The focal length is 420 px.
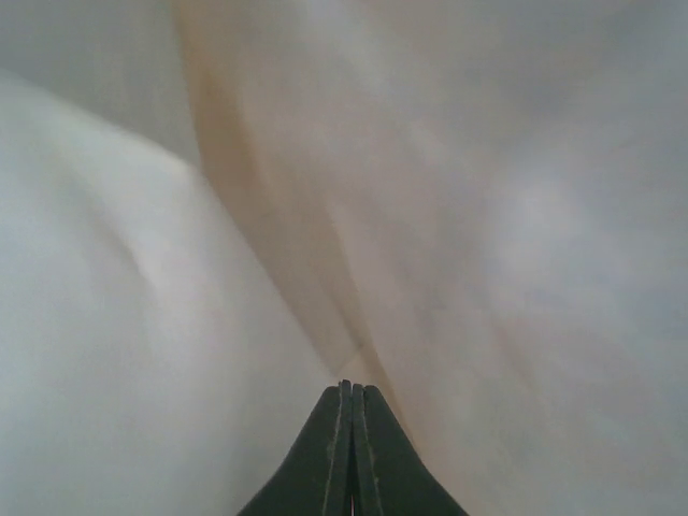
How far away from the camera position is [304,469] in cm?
5.8

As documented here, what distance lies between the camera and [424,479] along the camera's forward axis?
2.16 inches

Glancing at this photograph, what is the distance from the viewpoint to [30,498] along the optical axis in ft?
0.770

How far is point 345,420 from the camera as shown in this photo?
7.4cm

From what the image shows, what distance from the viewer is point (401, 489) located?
5.3 centimetres

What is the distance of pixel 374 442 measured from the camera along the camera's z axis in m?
0.064
